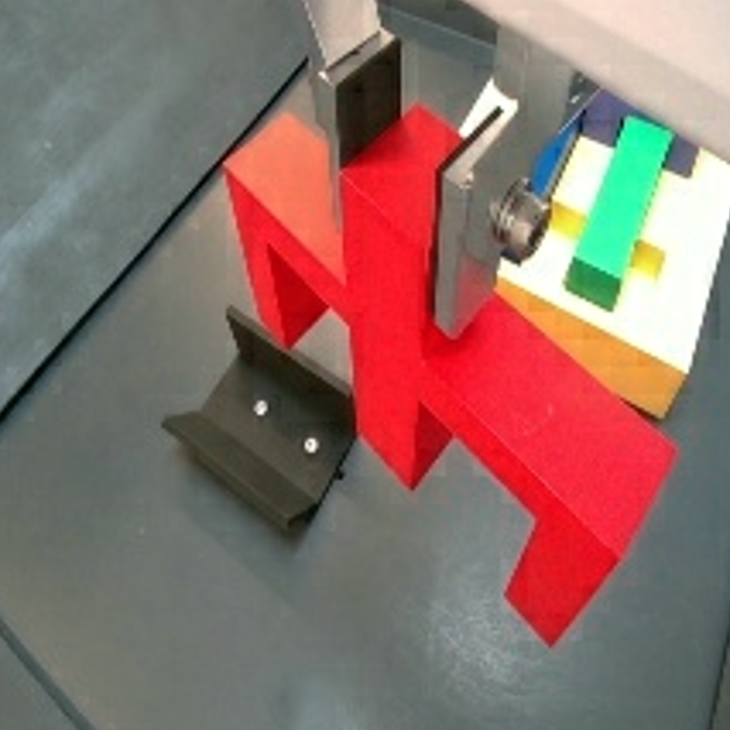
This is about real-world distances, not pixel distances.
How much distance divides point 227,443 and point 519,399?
12.13 inches

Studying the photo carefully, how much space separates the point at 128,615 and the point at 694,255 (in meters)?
0.470

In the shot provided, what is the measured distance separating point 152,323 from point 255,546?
0.198m

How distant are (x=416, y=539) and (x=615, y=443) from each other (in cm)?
26.4

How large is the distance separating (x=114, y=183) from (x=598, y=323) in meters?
0.448

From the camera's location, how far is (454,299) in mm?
131

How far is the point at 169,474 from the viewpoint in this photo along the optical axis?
0.428 metres

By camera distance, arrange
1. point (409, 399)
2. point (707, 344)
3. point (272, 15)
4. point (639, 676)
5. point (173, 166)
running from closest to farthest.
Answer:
1. point (409, 399)
2. point (639, 676)
3. point (707, 344)
4. point (173, 166)
5. point (272, 15)

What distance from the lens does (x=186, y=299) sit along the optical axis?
0.505 meters

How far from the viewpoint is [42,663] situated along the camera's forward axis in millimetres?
374

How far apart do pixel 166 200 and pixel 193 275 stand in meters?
0.076

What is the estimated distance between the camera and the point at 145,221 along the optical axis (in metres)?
0.534

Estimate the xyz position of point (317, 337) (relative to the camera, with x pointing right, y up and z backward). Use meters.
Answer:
(-0.042, 0.018, -0.473)

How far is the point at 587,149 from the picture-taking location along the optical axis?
0.468m

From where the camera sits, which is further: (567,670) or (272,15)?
(272,15)

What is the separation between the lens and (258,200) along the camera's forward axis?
18.8cm

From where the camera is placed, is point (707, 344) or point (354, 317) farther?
point (707, 344)

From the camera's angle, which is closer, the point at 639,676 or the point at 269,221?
the point at 269,221

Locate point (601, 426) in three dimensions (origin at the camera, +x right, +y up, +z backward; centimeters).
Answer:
(6.4, -1.2, -14.1)

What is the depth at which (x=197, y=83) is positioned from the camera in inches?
22.50

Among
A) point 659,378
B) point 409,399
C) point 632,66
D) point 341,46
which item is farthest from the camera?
point 659,378

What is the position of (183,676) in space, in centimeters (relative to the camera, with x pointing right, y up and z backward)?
(-12.2, -15.8, -36.2)

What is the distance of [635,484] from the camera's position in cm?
13.4
